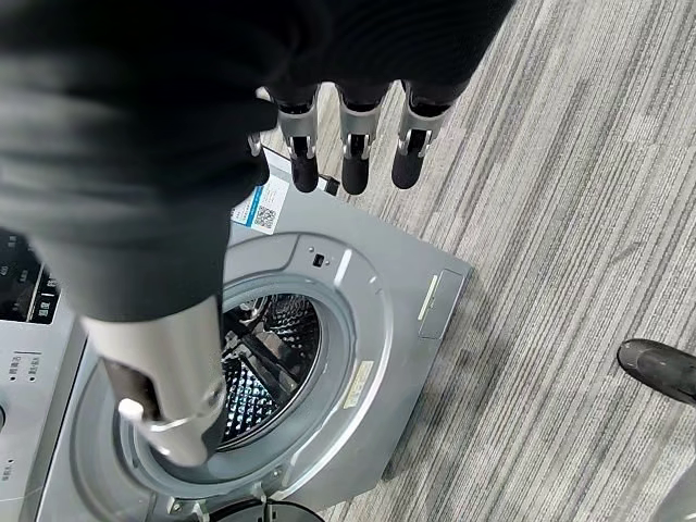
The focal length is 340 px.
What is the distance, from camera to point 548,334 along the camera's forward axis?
0.636m

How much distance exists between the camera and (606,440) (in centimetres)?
55.4

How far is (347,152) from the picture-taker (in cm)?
16.0

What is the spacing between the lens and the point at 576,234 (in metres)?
0.636

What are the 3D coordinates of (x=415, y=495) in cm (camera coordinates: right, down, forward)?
(18.4, 47.6, 75.2)

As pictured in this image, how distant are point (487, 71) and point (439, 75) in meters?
0.964

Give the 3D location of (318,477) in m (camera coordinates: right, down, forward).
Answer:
(-0.023, 0.337, 0.579)

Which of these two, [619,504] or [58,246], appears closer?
[58,246]

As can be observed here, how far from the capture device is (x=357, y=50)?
0.066 m

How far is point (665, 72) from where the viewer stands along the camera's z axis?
0.589m

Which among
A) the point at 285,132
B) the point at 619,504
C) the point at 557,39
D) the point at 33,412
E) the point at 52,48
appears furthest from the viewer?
the point at 557,39

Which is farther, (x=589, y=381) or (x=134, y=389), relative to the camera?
(x=589, y=381)

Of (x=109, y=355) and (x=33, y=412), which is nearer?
(x=109, y=355)

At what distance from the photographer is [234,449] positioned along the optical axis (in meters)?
0.518

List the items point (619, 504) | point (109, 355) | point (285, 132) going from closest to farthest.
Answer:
point (109, 355) < point (285, 132) < point (619, 504)

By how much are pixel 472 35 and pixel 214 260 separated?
0.220 ft

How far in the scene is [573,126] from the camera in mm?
679

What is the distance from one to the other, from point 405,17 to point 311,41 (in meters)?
0.017

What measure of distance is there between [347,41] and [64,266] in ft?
0.201

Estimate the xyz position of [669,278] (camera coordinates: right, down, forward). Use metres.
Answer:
(0.531, 0.002, 0.536)

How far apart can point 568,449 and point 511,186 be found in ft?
1.686

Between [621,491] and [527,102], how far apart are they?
0.751 m

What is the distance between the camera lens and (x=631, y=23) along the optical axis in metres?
0.641
